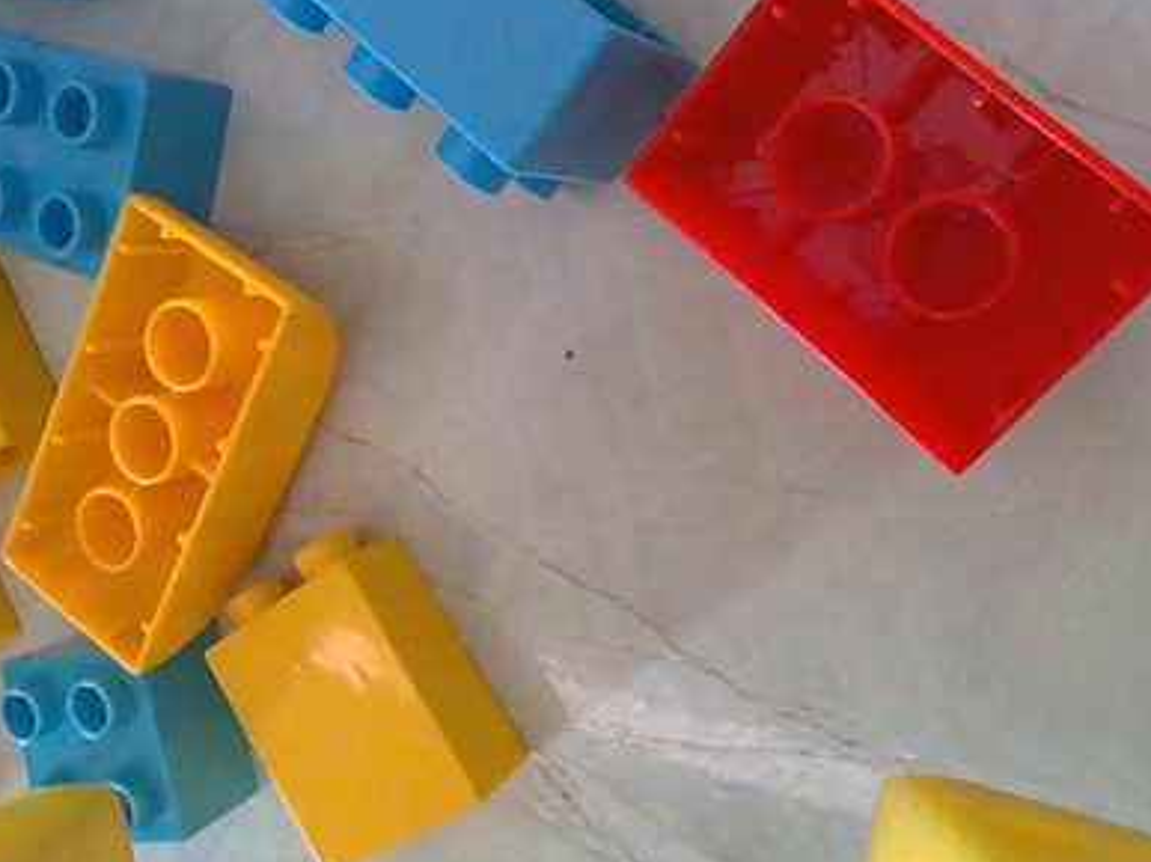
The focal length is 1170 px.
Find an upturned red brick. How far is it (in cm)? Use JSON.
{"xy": [914, 200], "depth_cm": 11.9}
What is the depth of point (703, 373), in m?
0.15
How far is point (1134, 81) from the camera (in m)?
0.13
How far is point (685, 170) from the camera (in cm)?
12.6
